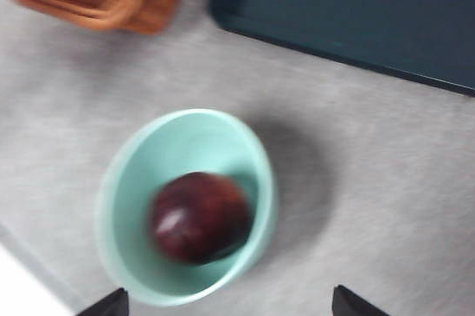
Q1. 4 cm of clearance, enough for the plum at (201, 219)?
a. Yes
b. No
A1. b

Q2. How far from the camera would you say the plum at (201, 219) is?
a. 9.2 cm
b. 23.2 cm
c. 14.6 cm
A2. b

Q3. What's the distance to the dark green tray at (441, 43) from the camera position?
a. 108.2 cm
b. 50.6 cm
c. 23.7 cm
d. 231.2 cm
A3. c

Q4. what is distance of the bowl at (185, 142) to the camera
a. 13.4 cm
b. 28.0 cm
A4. b

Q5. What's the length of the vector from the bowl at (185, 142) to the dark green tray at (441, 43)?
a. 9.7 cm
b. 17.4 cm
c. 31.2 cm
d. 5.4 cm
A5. b

